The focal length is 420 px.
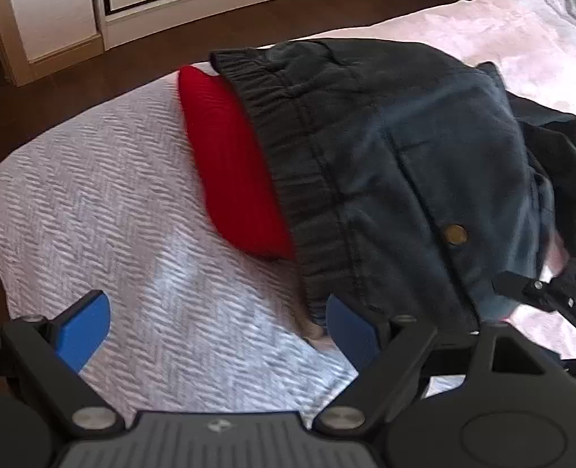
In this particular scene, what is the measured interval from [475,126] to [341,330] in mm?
287

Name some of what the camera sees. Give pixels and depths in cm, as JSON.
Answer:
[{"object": "dark trousers", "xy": [385, 174], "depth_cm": 33.6}]

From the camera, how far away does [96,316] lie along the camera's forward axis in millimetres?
121

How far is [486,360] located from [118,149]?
406mm

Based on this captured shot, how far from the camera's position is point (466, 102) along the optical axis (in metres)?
0.352

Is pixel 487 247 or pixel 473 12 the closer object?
pixel 487 247

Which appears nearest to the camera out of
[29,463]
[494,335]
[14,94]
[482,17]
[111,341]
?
[29,463]

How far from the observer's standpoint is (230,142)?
37.6 centimetres

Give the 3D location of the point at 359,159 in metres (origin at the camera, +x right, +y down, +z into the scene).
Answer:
(0.059, -0.059, 0.337)

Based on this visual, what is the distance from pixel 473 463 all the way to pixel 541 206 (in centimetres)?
42.9

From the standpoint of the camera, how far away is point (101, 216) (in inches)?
14.43

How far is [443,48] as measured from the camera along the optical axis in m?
0.638

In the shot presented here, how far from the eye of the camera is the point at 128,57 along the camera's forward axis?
4.107ft

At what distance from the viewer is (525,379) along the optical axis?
0.072 metres

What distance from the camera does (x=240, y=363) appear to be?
0.324 metres

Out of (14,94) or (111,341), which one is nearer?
(111,341)

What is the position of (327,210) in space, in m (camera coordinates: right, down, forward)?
(0.032, -0.018, 0.339)

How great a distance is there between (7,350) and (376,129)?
316 mm
